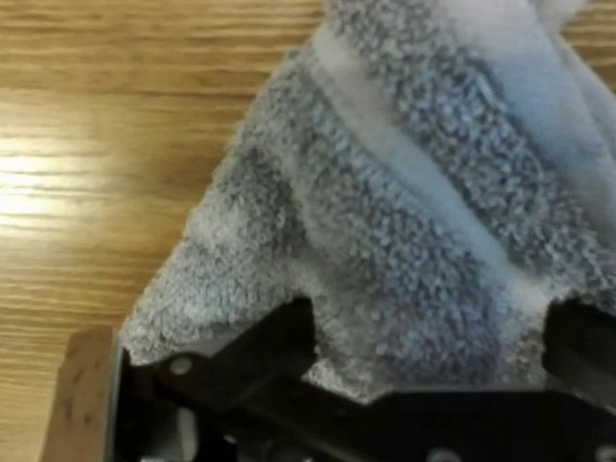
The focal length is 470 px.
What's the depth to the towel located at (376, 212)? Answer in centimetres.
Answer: Estimated at 12.0 cm.
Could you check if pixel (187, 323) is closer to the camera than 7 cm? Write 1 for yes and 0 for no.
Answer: 0
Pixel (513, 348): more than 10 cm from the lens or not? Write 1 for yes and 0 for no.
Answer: 1
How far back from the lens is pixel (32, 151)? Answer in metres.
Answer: 0.138 m.
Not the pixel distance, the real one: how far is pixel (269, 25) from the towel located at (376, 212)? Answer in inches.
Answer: Approximately 2.1 in.
